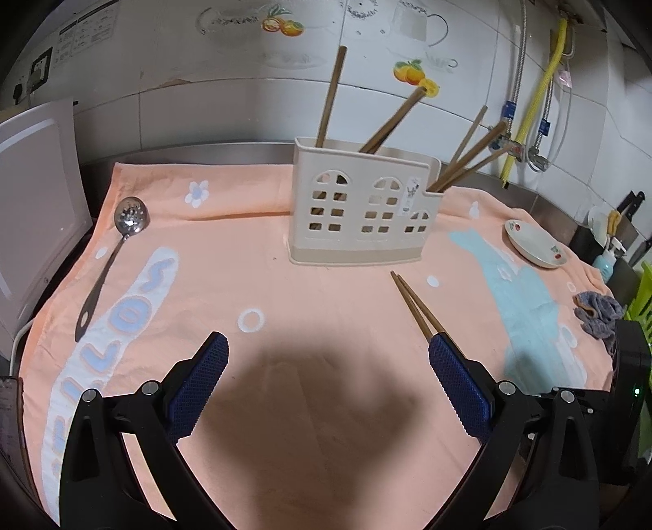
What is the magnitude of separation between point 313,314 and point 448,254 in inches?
10.28

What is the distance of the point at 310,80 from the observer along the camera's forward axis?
1.056 ft

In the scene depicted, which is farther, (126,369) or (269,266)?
(269,266)

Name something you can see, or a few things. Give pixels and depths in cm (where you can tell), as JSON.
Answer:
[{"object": "white appliance", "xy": [33, 212]}, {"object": "holder", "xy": [359, 216], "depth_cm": 28.1}, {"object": "grey rag", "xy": [599, 314]}, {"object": "small white dish", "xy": [534, 245], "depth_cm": 46.5}, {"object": "slotted metal spoon", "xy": [108, 261]}]

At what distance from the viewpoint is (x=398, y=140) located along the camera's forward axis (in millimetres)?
414

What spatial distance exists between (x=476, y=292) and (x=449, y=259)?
0.078 metres

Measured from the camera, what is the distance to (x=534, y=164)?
431mm

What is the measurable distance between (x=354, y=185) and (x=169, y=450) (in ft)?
0.850

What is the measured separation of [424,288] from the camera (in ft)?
1.000

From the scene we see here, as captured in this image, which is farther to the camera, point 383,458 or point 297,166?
point 297,166

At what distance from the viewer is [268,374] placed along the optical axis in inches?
7.42

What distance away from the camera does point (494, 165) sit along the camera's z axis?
0.476 metres

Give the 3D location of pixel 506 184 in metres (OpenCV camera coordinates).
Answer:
(0.444, -0.198, 0.489)

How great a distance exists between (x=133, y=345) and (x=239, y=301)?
0.404ft

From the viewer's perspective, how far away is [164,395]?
0.062 m

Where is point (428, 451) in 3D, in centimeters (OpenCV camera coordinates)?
(7.9, 14.7, 14.5)

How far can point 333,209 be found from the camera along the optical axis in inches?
10.75

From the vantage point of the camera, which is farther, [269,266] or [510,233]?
[510,233]
